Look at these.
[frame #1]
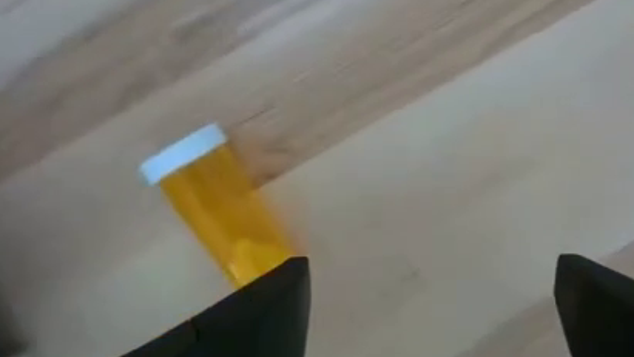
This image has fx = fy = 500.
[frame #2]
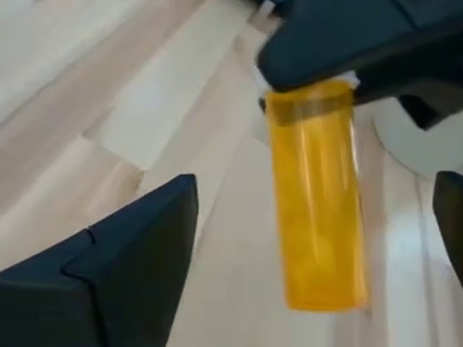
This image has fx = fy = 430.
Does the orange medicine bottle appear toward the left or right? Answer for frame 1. left
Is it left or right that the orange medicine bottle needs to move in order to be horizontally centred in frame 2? left
